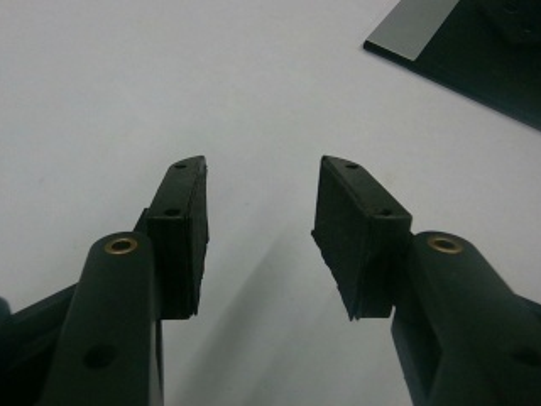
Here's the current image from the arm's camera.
the plate seen at (524, 76) camera range (centimetres) = 20.4
depth reading for the spot at pixel (469, 136) (centimetres) = 18.8
the spot at pixel (73, 136) depth value (centimetres) = 16.4
estimated depth of the spot at pixel (247, 283) (centimetres) = 13.7
closer one (the spot at pixel (327, 217), the spot at pixel (513, 163)) = spot at pixel (327, 217)
measured depth of the spot at pixel (347, 230) (centimetres) = 9.0
direct distance the spot at pixel (273, 273)–the plate seen at (524, 76) (centimetres) = 17.4
